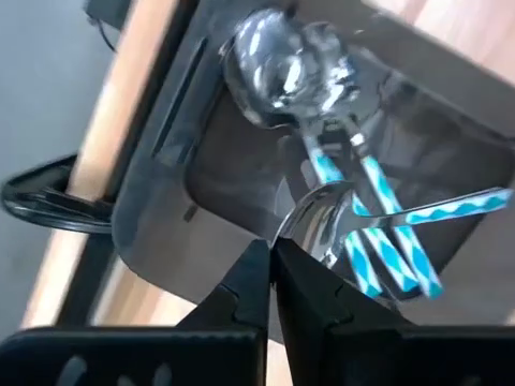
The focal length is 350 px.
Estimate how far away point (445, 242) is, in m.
0.21
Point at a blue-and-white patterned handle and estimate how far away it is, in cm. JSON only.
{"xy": [487, 203], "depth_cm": 17.5}
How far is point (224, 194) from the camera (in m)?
0.21
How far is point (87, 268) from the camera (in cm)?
23.9
